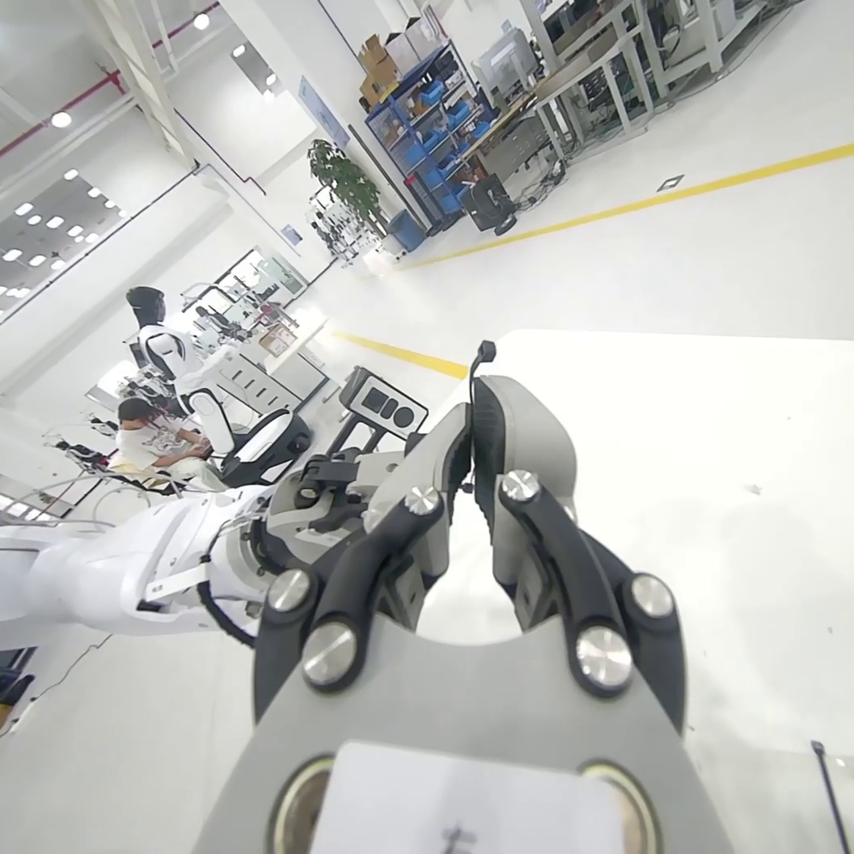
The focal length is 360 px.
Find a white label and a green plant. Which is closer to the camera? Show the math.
White label: pixel (391, 799), depth ≈ 4.5 cm
Green plant: pixel (336, 173), depth ≈ 475.4 cm
Comparison: 4.5 < 475.4
Closer to the camera: white label
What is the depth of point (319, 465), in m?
0.193
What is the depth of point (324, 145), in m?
4.642
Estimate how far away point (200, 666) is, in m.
1.817
